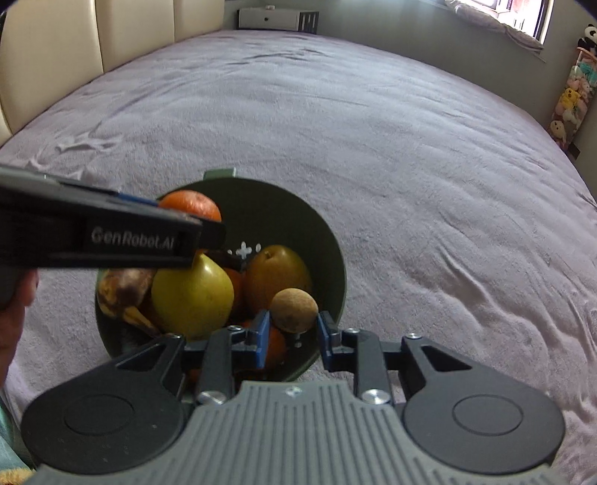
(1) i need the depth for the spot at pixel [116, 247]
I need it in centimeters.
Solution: 7.1 cm
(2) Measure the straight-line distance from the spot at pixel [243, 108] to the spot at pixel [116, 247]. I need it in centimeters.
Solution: 53.0 cm
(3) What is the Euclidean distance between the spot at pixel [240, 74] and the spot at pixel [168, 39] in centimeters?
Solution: 78.7 cm
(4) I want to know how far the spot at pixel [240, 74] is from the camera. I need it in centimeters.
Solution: 66.1 cm
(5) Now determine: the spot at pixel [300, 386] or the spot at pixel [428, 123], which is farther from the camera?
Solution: The spot at pixel [428, 123]
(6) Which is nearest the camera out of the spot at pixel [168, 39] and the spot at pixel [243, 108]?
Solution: The spot at pixel [243, 108]
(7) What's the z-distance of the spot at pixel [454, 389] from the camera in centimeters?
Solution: 5.5 cm
